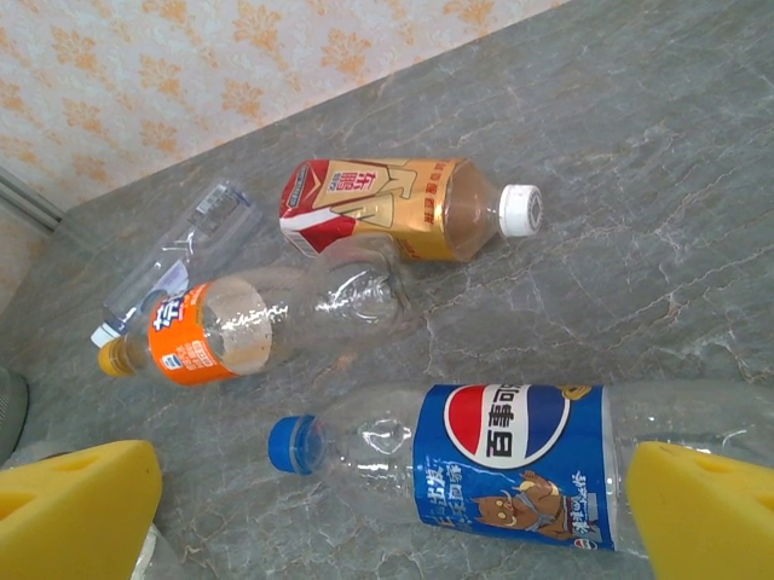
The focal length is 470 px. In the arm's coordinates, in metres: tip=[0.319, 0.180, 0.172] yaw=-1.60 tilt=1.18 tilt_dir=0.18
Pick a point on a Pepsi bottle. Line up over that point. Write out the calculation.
Pepsi bottle: pixel (508, 464)
Where the gripper would land: (556, 568)
Error right in the image ≈ -0.001 m
Error up in the image ≈ 0.029 m
Image right, in the arm's axes = (cos(yaw), sin(yaw)) = (cos(-1.60), sin(-1.60)) = (-0.029, -1.000)
Image up, in the arm's axes = (-sin(yaw), cos(yaw)) = (1.000, -0.029)
Move = error right * image right + error up * image up = -0.001 * (-0.029, -1.000) + 0.029 * (1.000, -0.029) = (0.029, 0.000) m
Goal = tip + move = (0.319, 0.180) + (0.029, 0.000) = (0.348, 0.180) m
Length of the move = sqrt(0.029^2 + 0.000^2) = 0.029 m
Lined up before moving (within 0.02 m)? 0.029 >= 0.02, so no
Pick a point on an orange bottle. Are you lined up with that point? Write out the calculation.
Orange bottle: pixel (243, 332)
Where the gripper would land: (556, 568)
Error right in the image ≈ -0.152 m
Error up in the image ≈ 0.131 m
Image right, in the arm's axes = (cos(yaw), sin(yaw)) = (cos(-1.60), sin(-1.60)) = (-0.029, -1.000)
Image up, in the arm's axes = (-sin(yaw), cos(yaw)) = (1.000, -0.029)
Move = error right * image right + error up * image up = -0.152 * (-0.029, -1.000) + 0.131 * (1.000, -0.029) = (0.135, 0.148) m
Goal = tip + move = (0.319, 0.180) + (0.135, 0.148) = (0.454, 0.328) m
Length of the move = sqrt(0.135^2 + 0.148^2) = 0.200 m
Lined up (within 0.02 m)? 0.200 >= 0.02, so no
